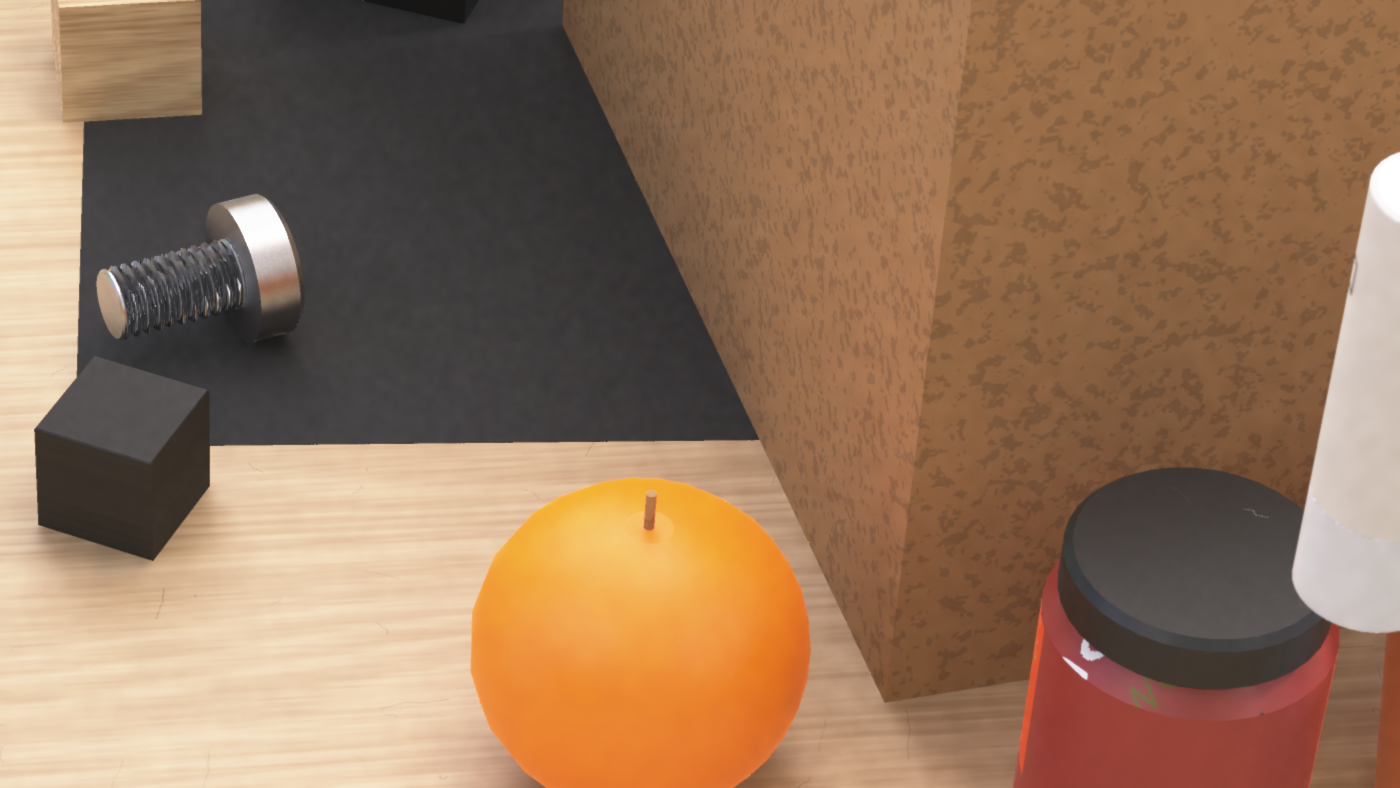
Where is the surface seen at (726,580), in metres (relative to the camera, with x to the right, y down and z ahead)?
(0.006, 0.043, 0.996)

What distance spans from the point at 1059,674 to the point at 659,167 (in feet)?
0.915

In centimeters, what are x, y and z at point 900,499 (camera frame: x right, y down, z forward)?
(4.8, 2.5, 103.4)

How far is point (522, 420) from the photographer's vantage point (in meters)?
1.144

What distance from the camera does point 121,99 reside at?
1.233 m

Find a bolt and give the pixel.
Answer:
(213, 278)

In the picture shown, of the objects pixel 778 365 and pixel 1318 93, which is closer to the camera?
pixel 1318 93

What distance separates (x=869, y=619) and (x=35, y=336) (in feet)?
0.809

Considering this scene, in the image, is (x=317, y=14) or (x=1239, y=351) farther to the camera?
(x=317, y=14)

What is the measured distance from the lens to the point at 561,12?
1.293m

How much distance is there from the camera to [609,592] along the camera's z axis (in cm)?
98.9

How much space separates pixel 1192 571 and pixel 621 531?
0.133 metres

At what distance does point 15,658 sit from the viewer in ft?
3.482

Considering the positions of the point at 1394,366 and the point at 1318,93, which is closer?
the point at 1394,366

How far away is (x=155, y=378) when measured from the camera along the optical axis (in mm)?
1097

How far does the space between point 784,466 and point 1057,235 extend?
15.9 centimetres

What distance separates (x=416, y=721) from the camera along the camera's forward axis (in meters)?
1.053

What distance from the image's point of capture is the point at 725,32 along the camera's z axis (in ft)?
3.685
